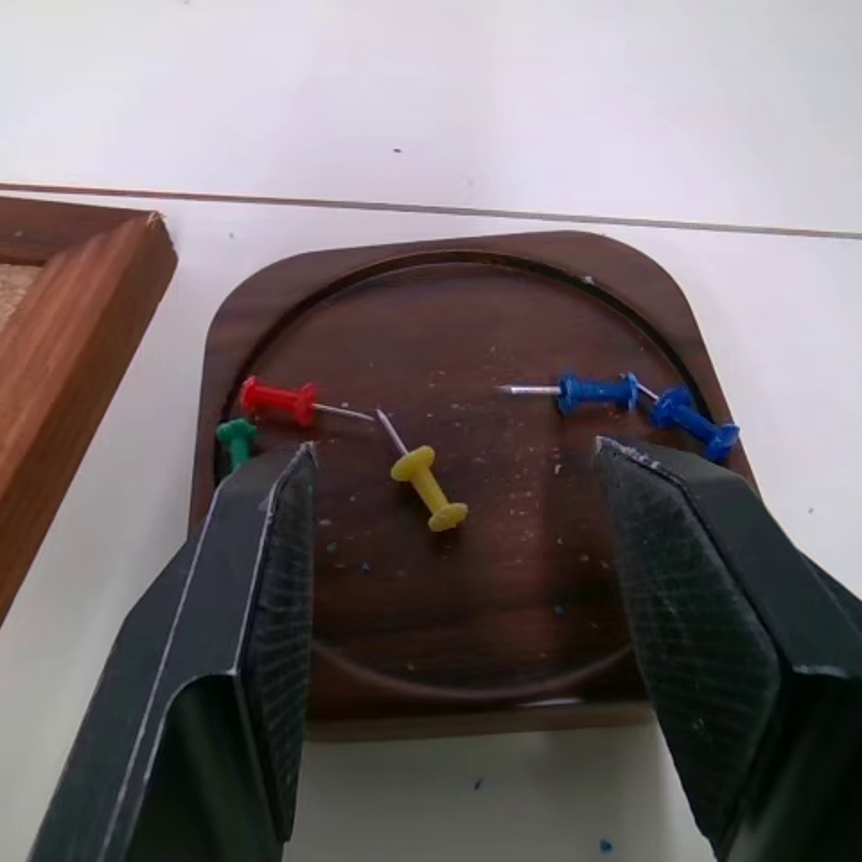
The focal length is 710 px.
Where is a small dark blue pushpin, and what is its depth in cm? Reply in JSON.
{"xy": [676, 408], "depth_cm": 12.6}
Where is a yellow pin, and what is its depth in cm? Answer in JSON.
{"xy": [412, 467], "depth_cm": 12.1}
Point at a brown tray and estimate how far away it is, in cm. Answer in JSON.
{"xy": [448, 633], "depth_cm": 10.7}
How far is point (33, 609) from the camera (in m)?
0.123
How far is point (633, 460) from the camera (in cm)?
9.1
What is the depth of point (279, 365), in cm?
14.1
